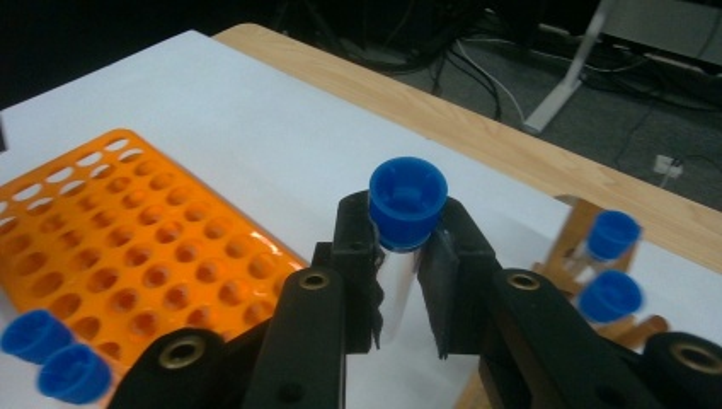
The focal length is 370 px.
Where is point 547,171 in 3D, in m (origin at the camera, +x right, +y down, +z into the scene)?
(0.189, -0.033, 0.373)

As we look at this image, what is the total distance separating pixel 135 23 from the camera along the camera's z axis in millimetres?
936

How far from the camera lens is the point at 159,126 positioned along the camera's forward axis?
0.391m

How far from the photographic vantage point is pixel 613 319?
0.129 metres

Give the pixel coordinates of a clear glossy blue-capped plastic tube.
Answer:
[401,256]

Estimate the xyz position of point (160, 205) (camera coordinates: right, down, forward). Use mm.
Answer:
(-138, 1, 256)

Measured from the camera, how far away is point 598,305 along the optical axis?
13.0cm

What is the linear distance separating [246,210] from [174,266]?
0.099 m

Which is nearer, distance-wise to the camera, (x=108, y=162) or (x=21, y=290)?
(x=21, y=290)

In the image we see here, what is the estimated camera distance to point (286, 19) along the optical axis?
4.814ft

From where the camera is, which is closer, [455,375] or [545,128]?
[455,375]

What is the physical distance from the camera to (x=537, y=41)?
175.7 cm

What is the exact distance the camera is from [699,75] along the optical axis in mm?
1573

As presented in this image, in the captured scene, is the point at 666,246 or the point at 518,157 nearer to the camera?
the point at 666,246

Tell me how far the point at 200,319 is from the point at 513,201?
10.18 inches

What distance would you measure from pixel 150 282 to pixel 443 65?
1.677 m

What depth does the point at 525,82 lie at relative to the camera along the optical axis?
1.579 meters

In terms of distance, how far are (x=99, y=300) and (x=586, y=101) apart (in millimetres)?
1718
